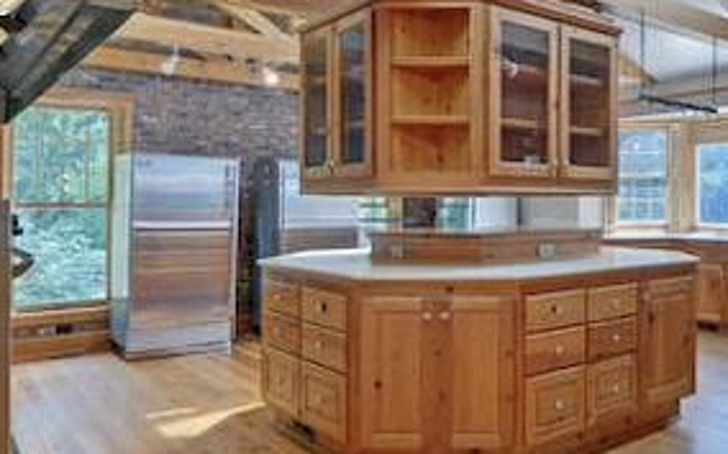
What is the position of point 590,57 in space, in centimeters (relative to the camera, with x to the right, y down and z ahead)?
(139, -104, 387)

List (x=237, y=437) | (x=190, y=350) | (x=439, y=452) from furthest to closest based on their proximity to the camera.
1. (x=190, y=350)
2. (x=237, y=437)
3. (x=439, y=452)

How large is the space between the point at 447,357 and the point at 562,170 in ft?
4.38

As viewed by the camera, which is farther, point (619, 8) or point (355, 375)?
point (619, 8)

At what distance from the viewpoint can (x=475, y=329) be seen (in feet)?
10.1

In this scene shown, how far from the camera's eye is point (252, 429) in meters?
4.05

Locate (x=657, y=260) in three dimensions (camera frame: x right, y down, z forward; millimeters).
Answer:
(1662, 193, 3537)

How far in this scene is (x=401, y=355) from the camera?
3.15 metres

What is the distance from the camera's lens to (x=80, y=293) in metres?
6.47

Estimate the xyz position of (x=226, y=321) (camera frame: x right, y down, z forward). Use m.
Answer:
(-1.06, 0.79, 6.21)

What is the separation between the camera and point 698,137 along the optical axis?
6586 mm

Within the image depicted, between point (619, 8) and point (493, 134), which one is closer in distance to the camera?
point (493, 134)

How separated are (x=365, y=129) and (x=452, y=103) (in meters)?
0.50

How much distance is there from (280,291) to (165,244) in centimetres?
250

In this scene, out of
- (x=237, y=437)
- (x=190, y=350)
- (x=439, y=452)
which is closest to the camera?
(x=439, y=452)

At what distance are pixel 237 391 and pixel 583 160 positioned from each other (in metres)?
2.76

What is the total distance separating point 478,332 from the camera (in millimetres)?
3072

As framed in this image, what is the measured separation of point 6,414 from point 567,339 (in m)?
2.31

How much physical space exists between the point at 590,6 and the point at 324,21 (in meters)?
1.88

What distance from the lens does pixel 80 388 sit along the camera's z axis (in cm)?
516

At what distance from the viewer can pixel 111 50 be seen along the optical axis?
247 inches

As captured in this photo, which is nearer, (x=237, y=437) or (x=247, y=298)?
(x=237, y=437)

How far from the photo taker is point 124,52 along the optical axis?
20.7ft
